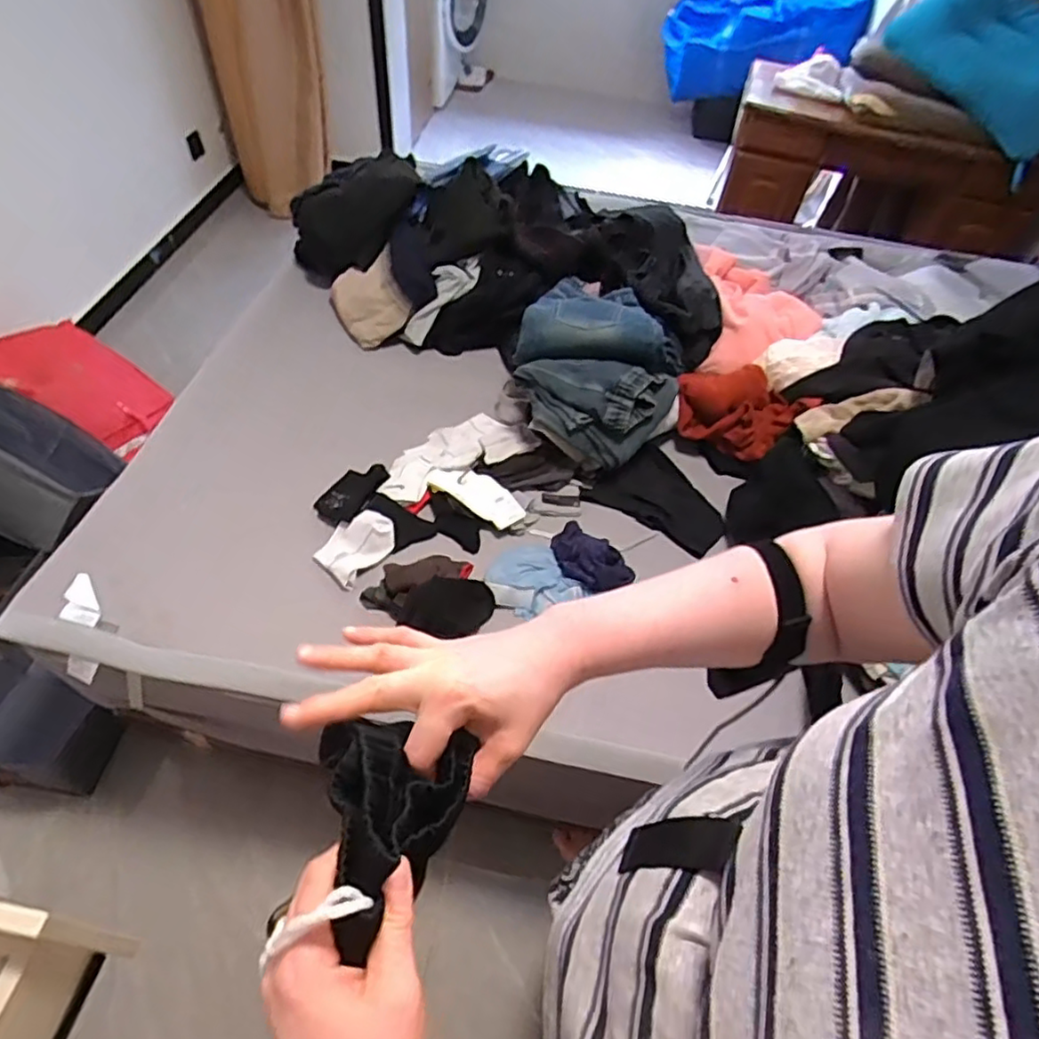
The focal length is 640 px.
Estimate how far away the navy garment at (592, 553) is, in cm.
115.7
